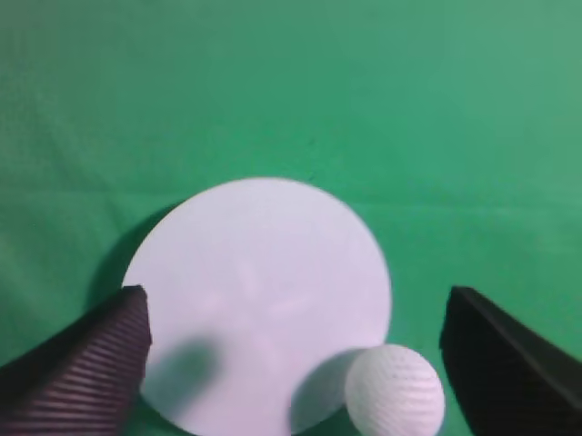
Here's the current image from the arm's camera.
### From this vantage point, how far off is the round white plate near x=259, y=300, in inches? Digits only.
7.8

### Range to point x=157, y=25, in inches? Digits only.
7.7

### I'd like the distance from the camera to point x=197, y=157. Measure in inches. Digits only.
7.8

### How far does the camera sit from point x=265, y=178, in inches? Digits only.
7.5

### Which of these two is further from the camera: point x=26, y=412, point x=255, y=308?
point x=255, y=308

